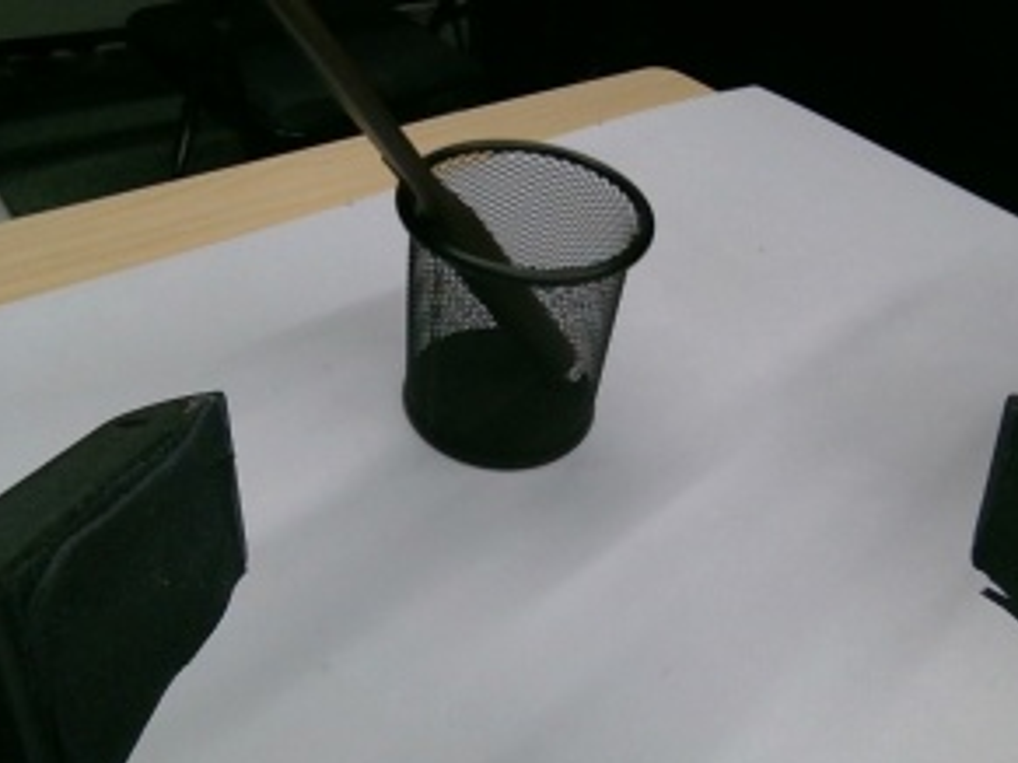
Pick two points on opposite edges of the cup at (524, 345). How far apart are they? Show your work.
Physical size ≈ 12.6 cm
Endpoints: (524, 145), (524, 467)
Size in pixels = 467 - 145 = 322 px
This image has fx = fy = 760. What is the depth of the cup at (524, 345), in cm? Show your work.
Depth = focal length · physical size / size in pixels = 760 · 12.6 / 322 = 29.7 cm
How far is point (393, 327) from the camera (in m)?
0.359
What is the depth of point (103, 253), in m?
0.395
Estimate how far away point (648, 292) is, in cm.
40.9
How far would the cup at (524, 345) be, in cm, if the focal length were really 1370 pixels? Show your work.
Depth = focal length · physical size / size in pixels = 1370 · 12.6 / 322 = 53.6 cm
